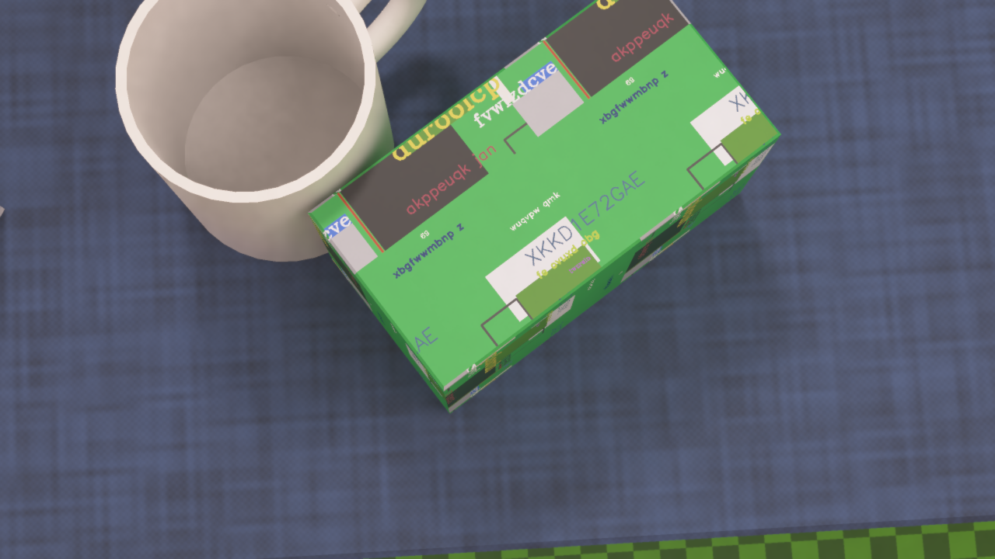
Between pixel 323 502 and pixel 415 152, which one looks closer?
pixel 415 152

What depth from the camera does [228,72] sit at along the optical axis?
556 mm

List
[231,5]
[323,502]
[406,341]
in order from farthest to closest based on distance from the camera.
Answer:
[323,502] > [231,5] > [406,341]

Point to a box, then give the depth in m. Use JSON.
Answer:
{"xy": [544, 190], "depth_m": 0.474}

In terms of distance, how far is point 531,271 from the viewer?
47.0cm

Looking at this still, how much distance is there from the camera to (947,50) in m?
0.564

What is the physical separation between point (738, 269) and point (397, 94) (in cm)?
12.7

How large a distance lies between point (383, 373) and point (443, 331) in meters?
0.083

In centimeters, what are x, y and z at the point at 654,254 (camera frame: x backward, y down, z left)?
(-54.0, -0.8, -5.0)

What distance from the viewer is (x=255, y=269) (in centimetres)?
55.1

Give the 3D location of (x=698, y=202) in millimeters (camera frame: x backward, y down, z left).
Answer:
(-487, -22, -58)

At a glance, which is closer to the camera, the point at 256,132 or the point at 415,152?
the point at 415,152

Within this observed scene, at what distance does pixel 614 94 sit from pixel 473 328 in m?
0.078

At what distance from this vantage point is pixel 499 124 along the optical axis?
1.563 ft

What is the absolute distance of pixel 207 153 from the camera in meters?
0.553

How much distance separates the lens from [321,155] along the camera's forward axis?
1.814ft

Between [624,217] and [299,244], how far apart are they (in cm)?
11.2

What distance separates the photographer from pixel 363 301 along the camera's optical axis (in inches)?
21.63
